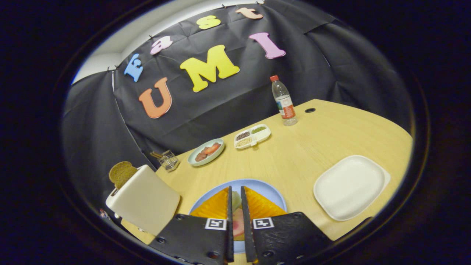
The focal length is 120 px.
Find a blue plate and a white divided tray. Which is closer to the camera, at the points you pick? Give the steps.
Blue plate: at (267, 190), depth ≈ 20.1 cm
White divided tray: at (259, 136), depth ≈ 48.3 cm
Compare the depths: 20.1 < 48.3
Closer: blue plate
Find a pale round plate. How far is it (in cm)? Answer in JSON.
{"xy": [210, 142], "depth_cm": 65.7}
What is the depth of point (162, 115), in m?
0.766
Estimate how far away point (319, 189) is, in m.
0.155
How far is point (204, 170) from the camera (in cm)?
43.9
